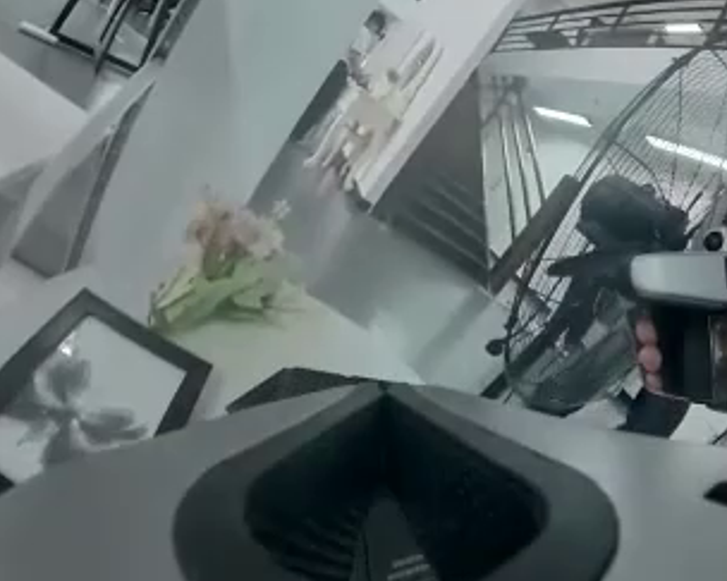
Estimate the depth separation of the spot at x=467, y=278 relative to the spot at x=199, y=72.
A: 2.64 metres
B: 6.87 metres
C: 11.08 metres
D: 4.25 metres
A

Estimate the depth separation of the spot at x=584, y=49 relative to the spot at x=99, y=87.
A: 1.29 metres
B: 1.87 metres
A

Estimate the depth separation of the spot at x=388, y=278 relative to the spot at x=314, y=72.
A: 4.03 metres
B: 2.31 metres
C: 1.32 metres
B

I'd like to know the distance between the spot at x=467, y=278 and the spot at x=314, y=72.
A: 4.45 metres
B: 2.78 metres
B

Find the distance between the spot at x=51, y=118 and the camera.
A: 0.44 metres
B: 0.72 metres
A

Estimate, in the real 3D scene, the distance from the spot at x=584, y=49 to the spot at x=51, y=118.
A: 4.30 metres
B: 12.95 metres
C: 7.47 metres
A

